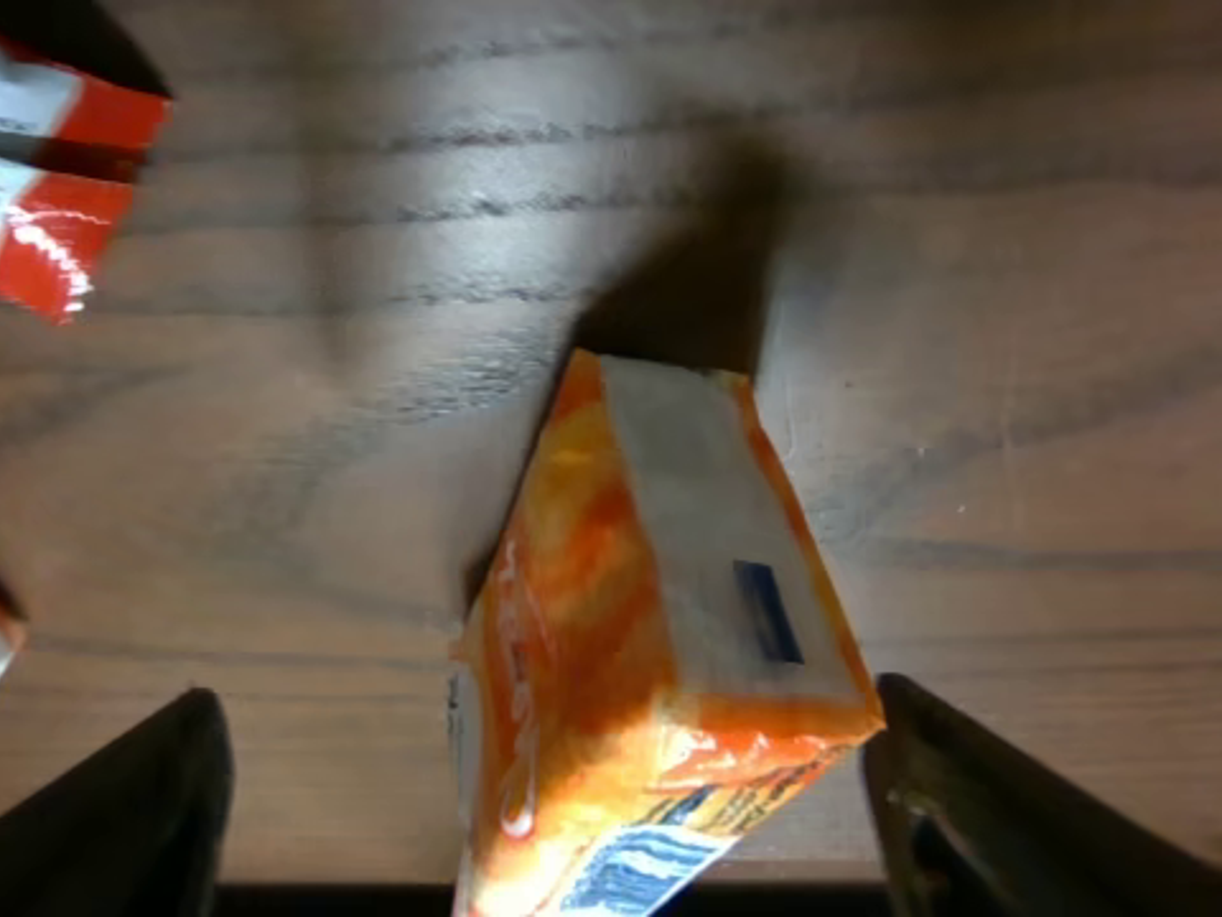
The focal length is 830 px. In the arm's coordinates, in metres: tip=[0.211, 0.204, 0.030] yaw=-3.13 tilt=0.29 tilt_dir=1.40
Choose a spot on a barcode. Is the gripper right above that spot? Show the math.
Barcode: pixel (650, 857)
Spot straight below the gripper: (530, 757)
Error right in the picture ≈ 0.014 m
Error up in the picture ≈ -0.005 m
Picture right, in the arm's axes = (cos(yaw), sin(yaw)) = (cos(-3.13), sin(-3.13)) = (-1.000, -0.012)
Picture up, in the arm's axes = (-sin(yaw), cos(yaw)) = (0.012, -1.000)
Move = error right × picture right + error up × picture up = 0.014 × (-1.000, -0.012) + (-0.005) × (0.012, -1.000) = (-0.014, 0.005) m
New position = tip + move = (0.211, 0.204) + (-0.014, 0.005) = (0.197, 0.209) m
Length of the move = √((-0.014)² + 0.005²) = 0.015 m
Lined up (within 0.02 m)? 0.015 < 0.02, so yes
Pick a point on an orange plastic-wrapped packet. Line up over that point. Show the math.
Orange plastic-wrapped packet: pixel (660, 691)
Spot straight below the gripper: (530, 757)
Error right in the picture ≈ 0.012 m
Error up in the picture ≈ 0.026 m
Picture right, in the arm's axes = (cos(yaw), sin(yaw)) = (cos(-3.13), sin(-3.13)) = (-1.000, -0.012)
Picture up, in the arm's axes = (-sin(yaw), cos(yaw)) = (0.012, -1.000)
Move = error right × picture right + error up × picture up = 0.012 × (-1.000, -0.012) + 0.026 × (0.012, -1.000) = (-0.012, -0.026) m
New position = tip + move = (0.211, 0.204) + (-0.012, -0.026) = (0.199, 0.178) m
Length of the move = √((-0.012)² + (-0.026)²) = 0.029 m
Lined up to begin with (within 0.02 m)? 0.029 ≥ 0.02, so no
